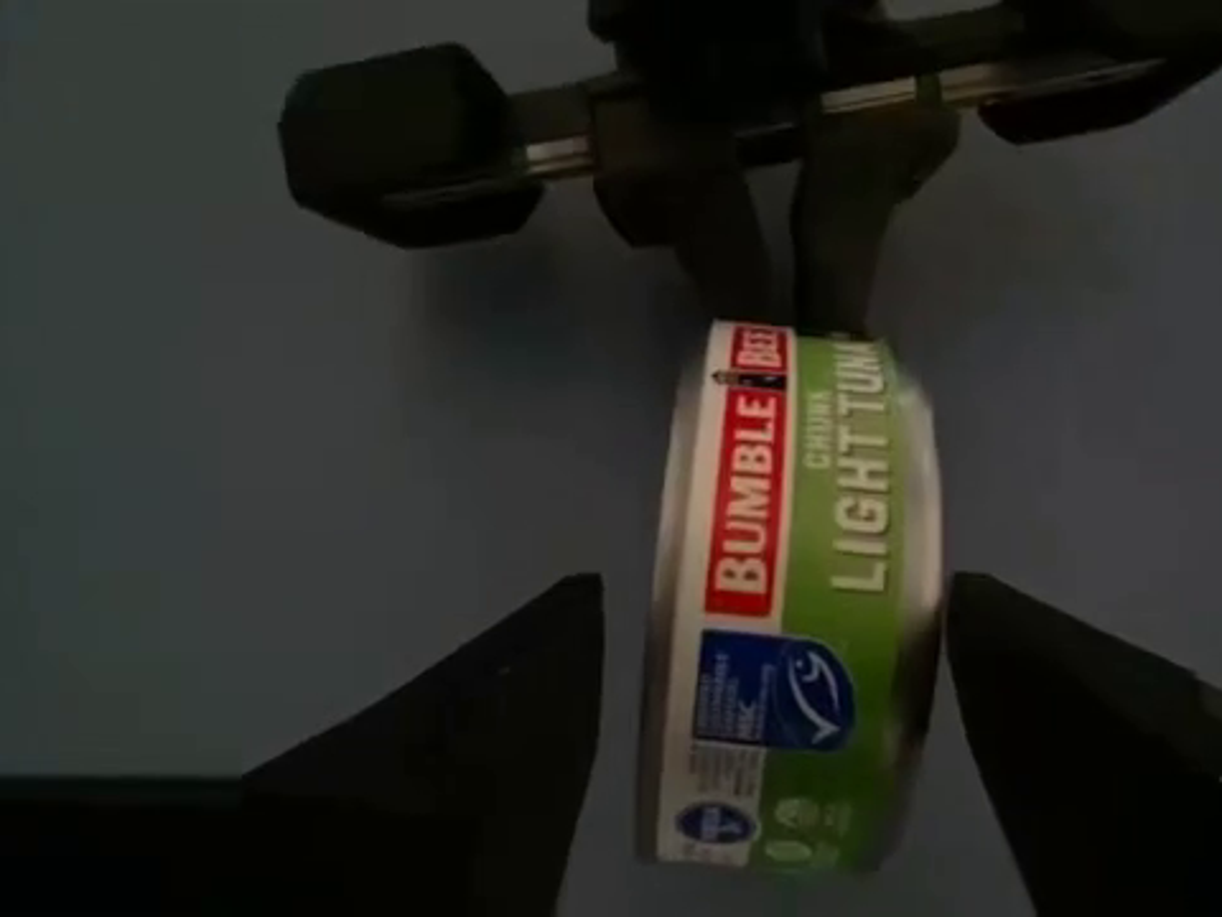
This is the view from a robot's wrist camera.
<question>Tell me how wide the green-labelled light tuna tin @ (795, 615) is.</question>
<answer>0.032 meters</answer>
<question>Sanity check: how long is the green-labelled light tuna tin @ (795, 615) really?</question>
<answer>0.067 meters</answer>
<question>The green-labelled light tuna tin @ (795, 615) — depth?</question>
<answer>0.093 meters</answer>
